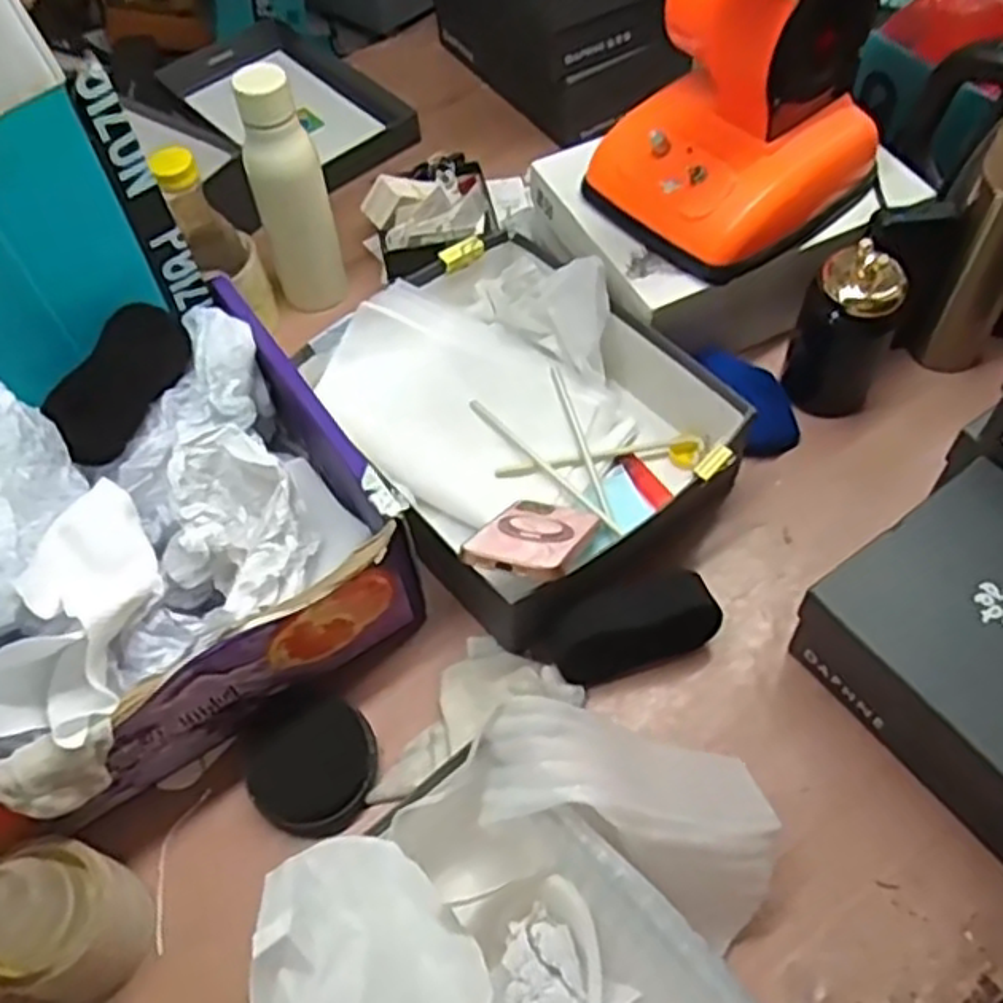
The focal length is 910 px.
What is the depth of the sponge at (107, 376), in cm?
67.5
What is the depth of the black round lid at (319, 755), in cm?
65.0
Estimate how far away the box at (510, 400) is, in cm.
75.7
